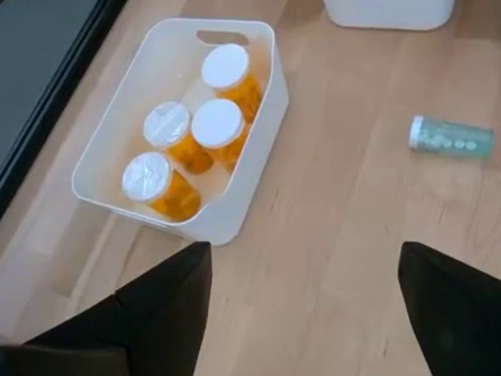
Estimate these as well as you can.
- To make space for a caption beside the teal bottle near <438, 136>, away from the yellow bottle near <229, 77>, should the image be padded on the right or left edge?
= right
- In the camera view, does sliding the yellow bottle near <229, 77> away from the teal bottle near <438, 136> mean moving it right or left?
= left
